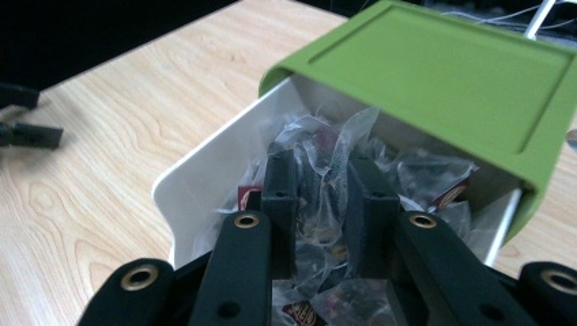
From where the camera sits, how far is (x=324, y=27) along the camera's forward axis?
47.4 centimetres

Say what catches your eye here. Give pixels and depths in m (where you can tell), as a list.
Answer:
- green lid (441,67): 0.173 m
- crinkled clear packet (325,154)

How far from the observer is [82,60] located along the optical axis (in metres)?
0.64

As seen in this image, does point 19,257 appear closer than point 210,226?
No

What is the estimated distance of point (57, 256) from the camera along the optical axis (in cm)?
23.8

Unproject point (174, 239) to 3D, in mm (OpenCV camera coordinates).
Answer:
(-62, 43, 163)

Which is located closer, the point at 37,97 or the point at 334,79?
the point at 334,79

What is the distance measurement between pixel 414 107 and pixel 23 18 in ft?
2.31

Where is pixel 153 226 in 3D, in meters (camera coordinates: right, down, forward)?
(-0.116, 0.055, 0.253)

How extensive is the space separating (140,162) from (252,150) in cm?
17.4

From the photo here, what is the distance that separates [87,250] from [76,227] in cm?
2.8

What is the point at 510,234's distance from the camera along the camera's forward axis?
0.390ft

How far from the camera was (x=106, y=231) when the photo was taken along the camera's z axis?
25.1 centimetres

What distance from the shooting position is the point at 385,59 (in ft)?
0.59

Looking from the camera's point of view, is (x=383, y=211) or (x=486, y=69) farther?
(x=486, y=69)

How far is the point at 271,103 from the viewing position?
7.17 inches

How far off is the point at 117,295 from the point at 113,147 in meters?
0.31

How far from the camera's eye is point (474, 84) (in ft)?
0.53
